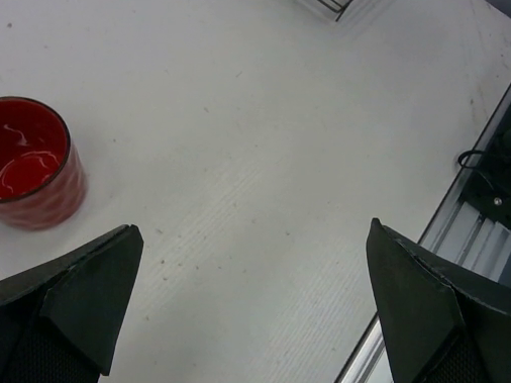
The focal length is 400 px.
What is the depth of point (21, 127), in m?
0.332
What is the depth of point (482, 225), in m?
0.448
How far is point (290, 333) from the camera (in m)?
0.361
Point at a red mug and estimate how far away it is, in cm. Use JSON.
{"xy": [9, 156], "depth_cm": 34.9}
